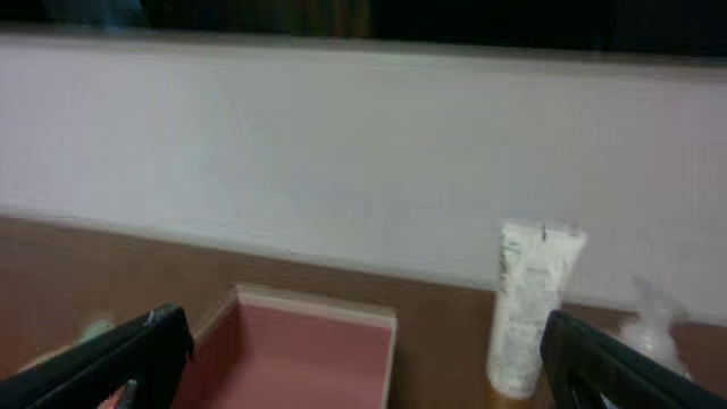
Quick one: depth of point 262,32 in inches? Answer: 23.7
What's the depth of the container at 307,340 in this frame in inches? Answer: 17.1
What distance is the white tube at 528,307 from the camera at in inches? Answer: 14.3
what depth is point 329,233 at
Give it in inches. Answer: 26.5
